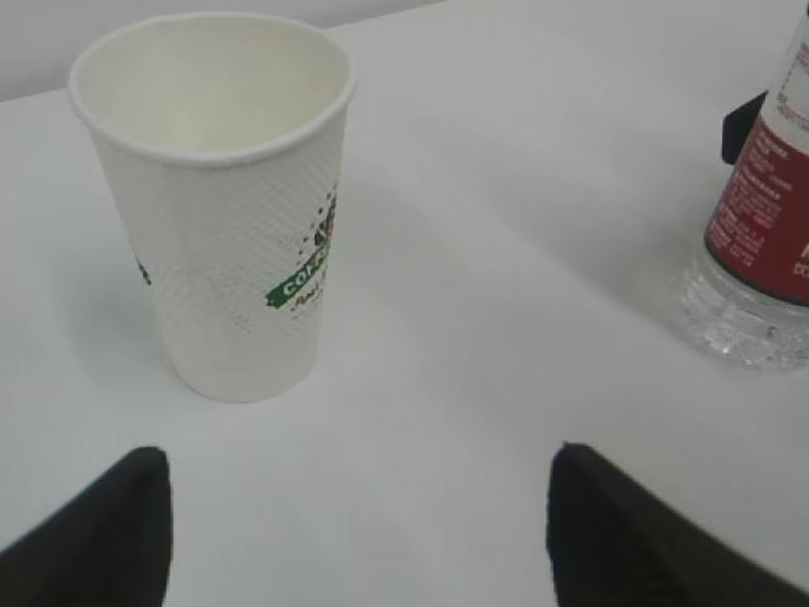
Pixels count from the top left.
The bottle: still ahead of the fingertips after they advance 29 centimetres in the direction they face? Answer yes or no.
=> No.
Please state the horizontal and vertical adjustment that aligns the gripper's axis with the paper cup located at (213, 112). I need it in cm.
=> Left: 5.2 centimetres; up: 5.1 centimetres.
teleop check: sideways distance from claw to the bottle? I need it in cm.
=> Right: 14.3 centimetres.
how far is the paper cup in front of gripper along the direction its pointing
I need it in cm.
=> 16.3 centimetres.
